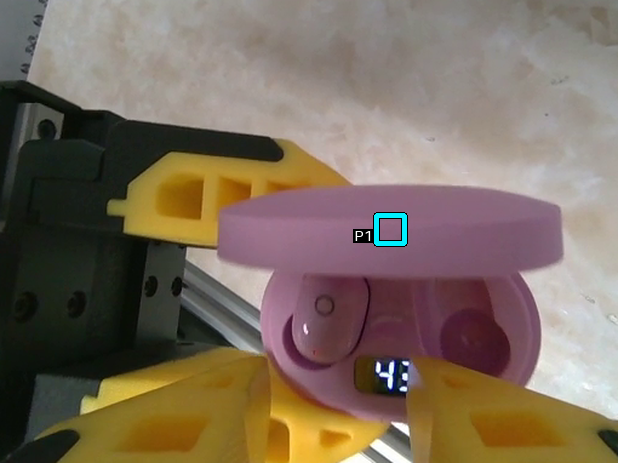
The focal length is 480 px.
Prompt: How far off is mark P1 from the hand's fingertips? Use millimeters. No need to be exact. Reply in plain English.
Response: 42mm away.

